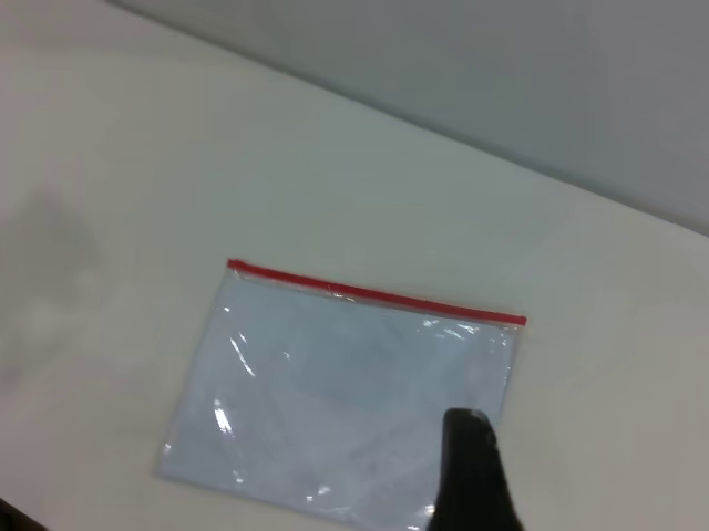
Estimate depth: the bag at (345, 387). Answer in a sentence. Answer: The depth of the bag at (345, 387) is 26.6 in.
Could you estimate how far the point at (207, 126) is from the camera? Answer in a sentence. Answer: From the lens, the point at (207, 126) is about 32.8 in away.
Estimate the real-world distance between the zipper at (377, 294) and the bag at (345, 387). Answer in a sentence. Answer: The direct distance between the zipper at (377, 294) and the bag at (345, 387) works out to 4.1 in.
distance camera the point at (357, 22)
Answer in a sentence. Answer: The range from the camera to the point at (357, 22) is 28.4 in.
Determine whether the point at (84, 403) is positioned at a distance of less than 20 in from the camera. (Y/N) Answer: N.
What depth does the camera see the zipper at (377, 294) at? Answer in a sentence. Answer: The zipper at (377, 294) is at a depth of 28.1 in.
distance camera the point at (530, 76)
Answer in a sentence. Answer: Along the camera's viewing axis, the point at (530, 76) is 26.0 in out.
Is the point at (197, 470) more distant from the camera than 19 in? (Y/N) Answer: Y.
